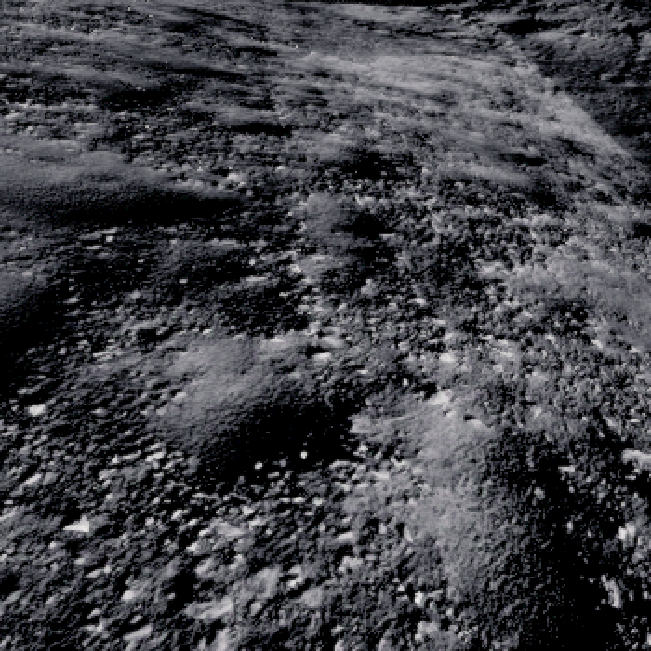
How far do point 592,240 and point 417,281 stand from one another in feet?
9.00

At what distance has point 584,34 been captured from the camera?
17.5 meters

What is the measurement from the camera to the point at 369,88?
29.7 feet

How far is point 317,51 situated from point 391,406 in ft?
30.3

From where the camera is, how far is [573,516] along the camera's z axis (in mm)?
2184

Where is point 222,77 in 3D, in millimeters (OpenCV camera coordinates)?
(-1211, -2782, 7038)

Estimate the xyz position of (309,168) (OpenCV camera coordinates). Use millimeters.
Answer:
(-152, -1233, 4945)

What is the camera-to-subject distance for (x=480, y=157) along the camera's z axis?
7.30 metres

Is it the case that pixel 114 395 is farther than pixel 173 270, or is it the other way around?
pixel 173 270

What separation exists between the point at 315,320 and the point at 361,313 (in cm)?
30

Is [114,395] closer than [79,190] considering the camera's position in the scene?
Yes

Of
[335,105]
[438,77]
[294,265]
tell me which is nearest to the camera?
[294,265]

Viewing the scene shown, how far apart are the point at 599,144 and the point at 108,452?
11287 mm

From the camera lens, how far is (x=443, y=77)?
11434 millimetres

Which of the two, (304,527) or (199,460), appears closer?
(304,527)

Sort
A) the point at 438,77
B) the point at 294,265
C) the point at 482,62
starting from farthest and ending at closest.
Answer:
the point at 482,62 > the point at 438,77 > the point at 294,265

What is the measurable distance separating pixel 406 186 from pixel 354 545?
4.00 metres

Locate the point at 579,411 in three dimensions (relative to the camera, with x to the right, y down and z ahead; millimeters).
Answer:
(1176, 421, 2862)

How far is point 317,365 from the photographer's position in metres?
2.55

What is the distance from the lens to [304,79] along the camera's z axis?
8.17m

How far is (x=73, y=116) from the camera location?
4.57 meters

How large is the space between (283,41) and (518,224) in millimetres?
6616

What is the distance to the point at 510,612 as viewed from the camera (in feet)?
5.60
